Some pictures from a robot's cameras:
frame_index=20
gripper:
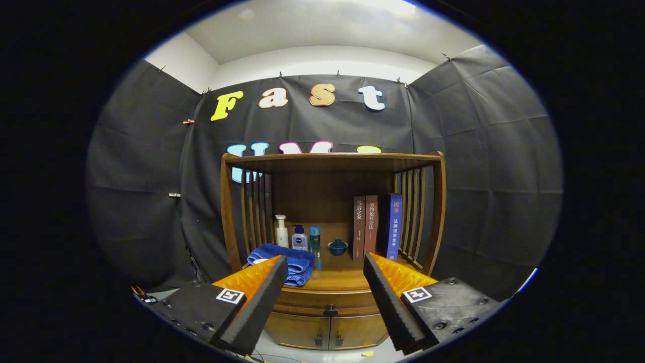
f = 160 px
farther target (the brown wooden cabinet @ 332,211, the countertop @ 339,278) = brown wooden cabinet
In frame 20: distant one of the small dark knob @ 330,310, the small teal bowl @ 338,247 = small teal bowl
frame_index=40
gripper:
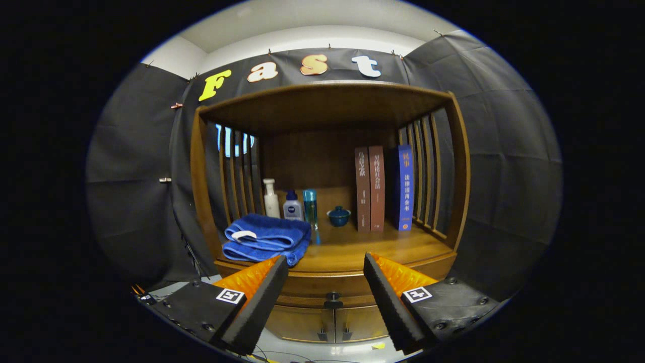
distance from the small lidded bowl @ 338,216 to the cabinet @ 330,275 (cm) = 24.6
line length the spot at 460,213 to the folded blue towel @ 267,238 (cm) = 40.6
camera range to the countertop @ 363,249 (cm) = 34.2
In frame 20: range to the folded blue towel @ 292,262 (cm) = 41.2
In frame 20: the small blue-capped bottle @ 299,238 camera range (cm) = 58.7
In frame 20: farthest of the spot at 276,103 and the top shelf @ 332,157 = spot at 276,103
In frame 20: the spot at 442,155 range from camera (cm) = 34.4
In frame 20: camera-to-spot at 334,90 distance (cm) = 113.3
